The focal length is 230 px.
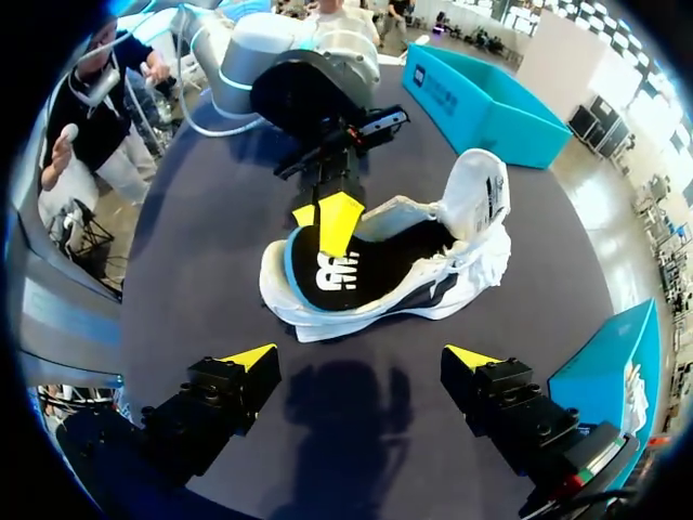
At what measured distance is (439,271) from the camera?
0.551 ft

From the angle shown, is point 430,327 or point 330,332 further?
point 430,327

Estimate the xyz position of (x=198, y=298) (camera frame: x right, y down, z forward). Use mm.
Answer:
(-212, 42, 239)

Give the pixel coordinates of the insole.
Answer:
[348, 271]

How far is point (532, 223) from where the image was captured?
0.328 meters

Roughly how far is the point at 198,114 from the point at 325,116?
0.595 m

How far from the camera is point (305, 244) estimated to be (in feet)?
0.452

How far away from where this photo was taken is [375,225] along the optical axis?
0.620ft

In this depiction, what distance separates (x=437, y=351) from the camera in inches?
9.42

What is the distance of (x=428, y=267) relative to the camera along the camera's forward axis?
0.539 feet

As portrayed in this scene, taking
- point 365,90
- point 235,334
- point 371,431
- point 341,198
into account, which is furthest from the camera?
point 235,334

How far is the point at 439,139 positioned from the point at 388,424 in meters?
0.482

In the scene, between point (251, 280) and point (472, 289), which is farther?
point (251, 280)

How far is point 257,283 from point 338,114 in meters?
0.205

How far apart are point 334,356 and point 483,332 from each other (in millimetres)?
185

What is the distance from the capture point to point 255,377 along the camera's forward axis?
0.073 meters

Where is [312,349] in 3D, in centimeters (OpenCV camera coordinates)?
(-5.4, 9.0, 23.2)

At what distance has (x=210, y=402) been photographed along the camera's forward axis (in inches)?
1.86
